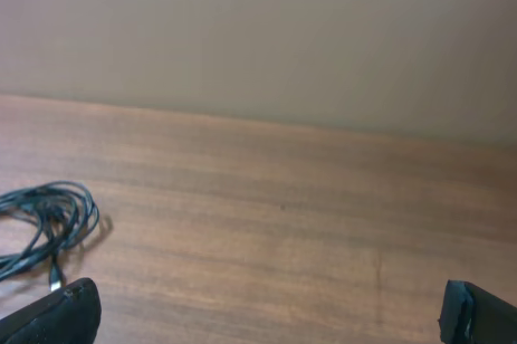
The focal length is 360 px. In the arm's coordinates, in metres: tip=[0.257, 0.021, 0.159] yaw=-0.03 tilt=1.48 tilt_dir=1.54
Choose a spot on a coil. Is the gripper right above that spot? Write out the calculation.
Coil: at (0, 239)
Where the gripper would land: below the picture
Gap right in the picture ~ -0.257 m
Gap up in the picture ~ 0.196 m
Picture right, in the arm's axes = (cos(yaw), sin(yaw)) = (cos(-0.03), sin(-0.03)) = (1.000, -0.030)
Picture up, in the arm's axes = (-sin(yaw), cos(yaw)) = (0.030, 1.000)
Move = gap right * picture right + gap up * picture up = -0.257 * (1.000, -0.030) + 0.196 * (0.030, 1.000) = (-0.251, 0.204) m
New position = tip + move = (0.257, 0.021) + (-0.251, 0.204) = (0.006, 0.225) m
Distance to move = sqrt((-0.251)**2 + 0.204**2) = 0.323 m
Lined up (within 0.02 m)? 0.323 >= 0.02, so no
